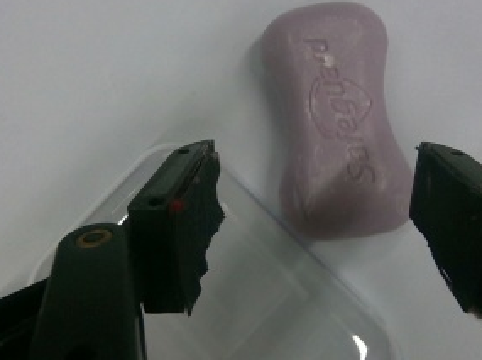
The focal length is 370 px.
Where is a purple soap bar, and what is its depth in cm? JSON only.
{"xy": [345, 186], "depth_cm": 12.9}
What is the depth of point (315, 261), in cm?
15.4
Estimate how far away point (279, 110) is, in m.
0.167
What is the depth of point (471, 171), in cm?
8.3
